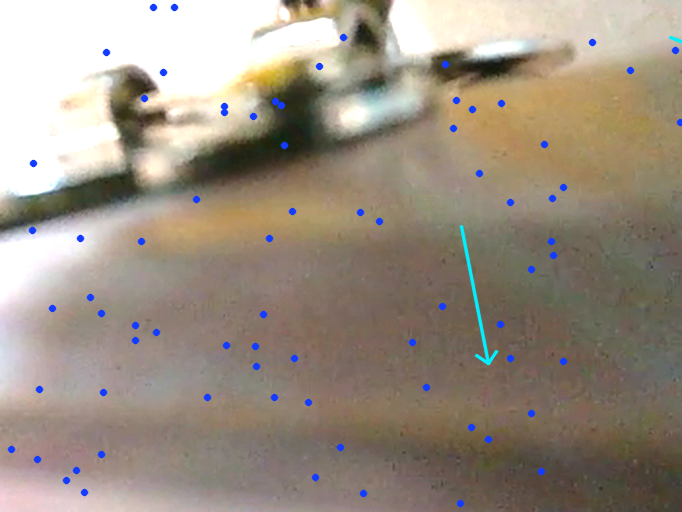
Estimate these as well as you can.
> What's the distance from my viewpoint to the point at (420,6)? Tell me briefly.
About 0.094m.
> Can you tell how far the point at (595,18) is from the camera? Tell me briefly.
0.085m or so.
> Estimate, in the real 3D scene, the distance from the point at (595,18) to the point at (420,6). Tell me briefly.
Roughly 0.021m.
